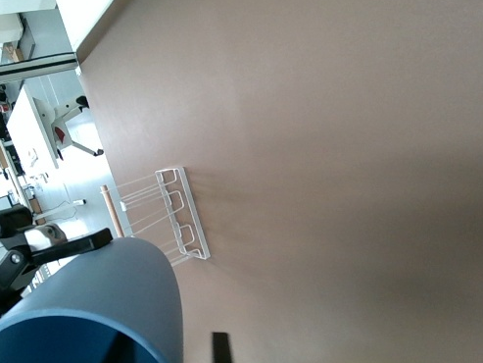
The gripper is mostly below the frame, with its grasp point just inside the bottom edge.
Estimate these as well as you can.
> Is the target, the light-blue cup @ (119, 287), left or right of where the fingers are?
Left
